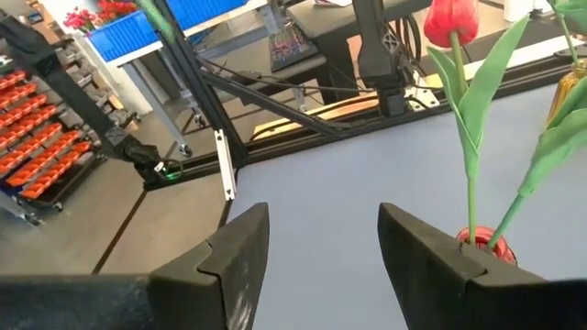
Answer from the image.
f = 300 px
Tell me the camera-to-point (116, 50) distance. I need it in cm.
208.2
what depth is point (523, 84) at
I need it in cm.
56.2
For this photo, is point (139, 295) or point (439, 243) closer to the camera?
point (139, 295)
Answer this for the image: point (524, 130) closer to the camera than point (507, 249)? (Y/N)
N
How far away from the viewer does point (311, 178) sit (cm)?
58.2
